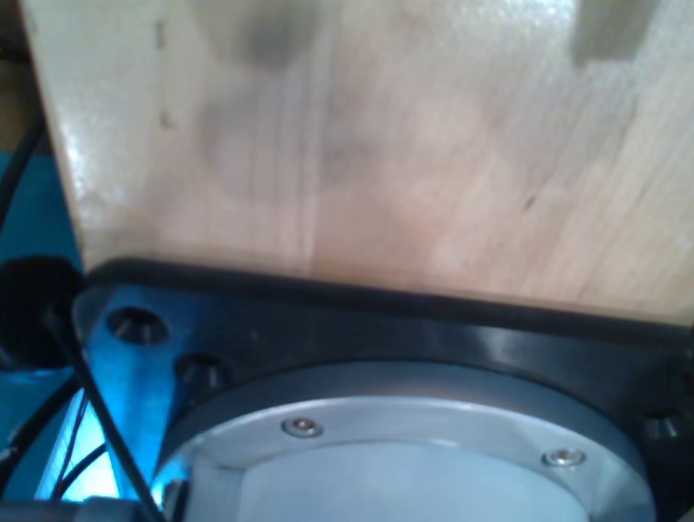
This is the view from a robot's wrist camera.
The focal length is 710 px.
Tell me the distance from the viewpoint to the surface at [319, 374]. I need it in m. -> around 0.136 m
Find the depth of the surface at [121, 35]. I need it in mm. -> around 100 mm
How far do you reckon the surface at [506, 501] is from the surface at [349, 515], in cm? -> around 3.1 cm
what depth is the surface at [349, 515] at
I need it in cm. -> around 13.2 cm
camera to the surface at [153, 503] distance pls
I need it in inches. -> around 5.8 in
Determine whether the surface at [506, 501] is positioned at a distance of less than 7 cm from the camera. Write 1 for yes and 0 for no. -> 0
